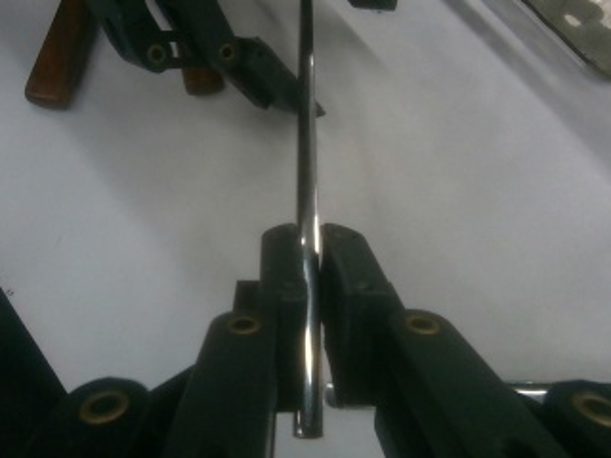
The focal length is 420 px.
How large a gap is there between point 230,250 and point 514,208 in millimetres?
114

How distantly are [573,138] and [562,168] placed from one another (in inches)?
0.57

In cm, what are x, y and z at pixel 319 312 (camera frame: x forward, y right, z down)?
(9.4, 0.3, 1.9)

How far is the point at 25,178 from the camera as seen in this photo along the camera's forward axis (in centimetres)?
16.2

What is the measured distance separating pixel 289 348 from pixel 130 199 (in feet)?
0.369

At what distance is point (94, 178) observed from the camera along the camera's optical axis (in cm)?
16.3

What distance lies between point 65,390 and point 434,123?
0.589 ft

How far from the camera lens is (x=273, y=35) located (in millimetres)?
179

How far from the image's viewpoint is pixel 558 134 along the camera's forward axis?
7.00 inches

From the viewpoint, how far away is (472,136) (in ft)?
0.576

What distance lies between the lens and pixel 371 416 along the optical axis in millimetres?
152

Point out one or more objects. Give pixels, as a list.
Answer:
- thin metal rod (306,144)

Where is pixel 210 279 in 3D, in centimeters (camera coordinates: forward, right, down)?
(15.9, -3.7, 2.0)

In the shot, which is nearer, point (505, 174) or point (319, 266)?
point (319, 266)

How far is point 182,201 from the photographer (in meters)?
0.164

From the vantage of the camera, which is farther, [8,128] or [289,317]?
[8,128]

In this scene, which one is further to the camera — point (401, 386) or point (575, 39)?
point (575, 39)

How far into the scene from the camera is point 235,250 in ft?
0.530
